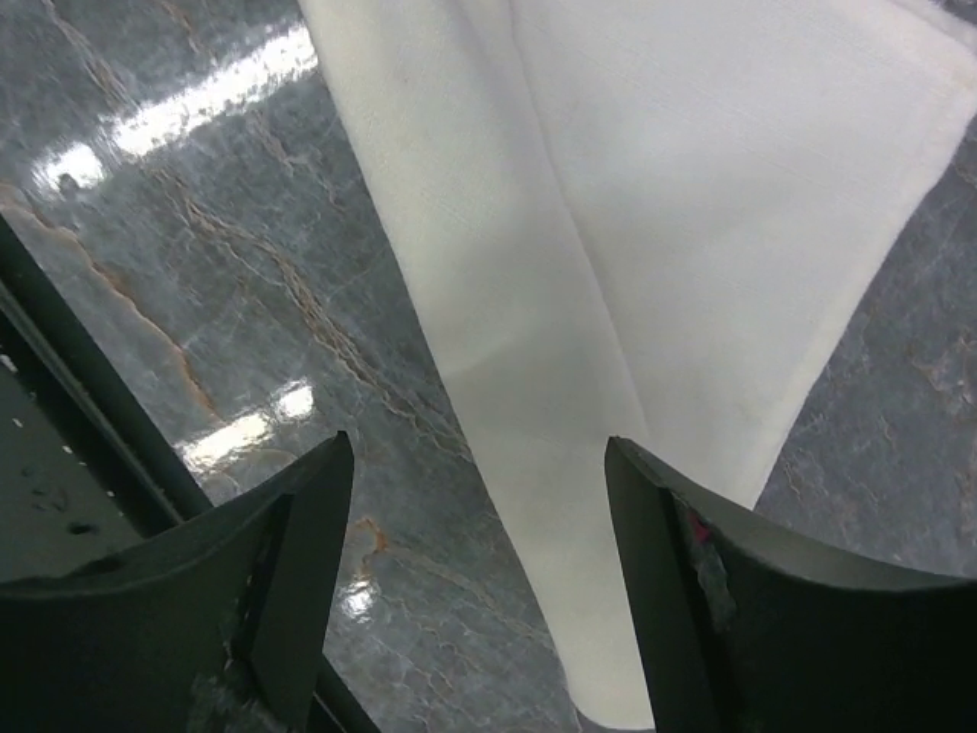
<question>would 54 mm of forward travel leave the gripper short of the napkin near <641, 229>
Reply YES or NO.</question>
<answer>YES.</answer>
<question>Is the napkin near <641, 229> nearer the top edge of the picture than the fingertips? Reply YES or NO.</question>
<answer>YES.</answer>
